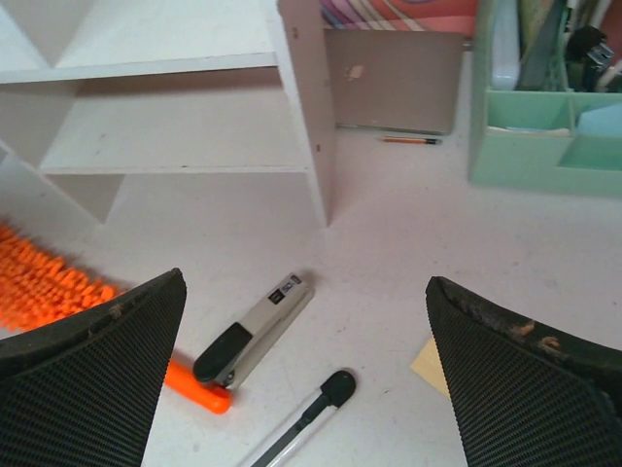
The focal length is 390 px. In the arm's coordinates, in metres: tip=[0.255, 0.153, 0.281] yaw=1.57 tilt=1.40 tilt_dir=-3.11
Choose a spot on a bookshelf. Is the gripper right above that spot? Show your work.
Bookshelf: at (302, 117)
Where the gripper would land: (354, 389)
Gap right in the image ≈ -0.021 m
Gap up in the image ≈ 0.187 m
Image right, in the arm's axes = (cos(yaw), sin(yaw)) = (cos(1.57), sin(1.57)) = (0.001, 1.000)
Image up, in the arm's axes = (-sin(yaw), cos(yaw)) = (-1.000, 0.001)
Move = gap right × image right + gap up × image up = -0.021 × (0.001, 1.000) + 0.187 × (-1.000, 0.001) = (-0.187, -0.021) m
New position = tip + move = (0.255, 0.153) + (-0.187, -0.021) = (0.068, 0.132) m
Length of the move = √((-0.187)² + (-0.021)²) = 0.188 m
Lined up (within 0.02 m)? 0.188 ≥ 0.02, so no
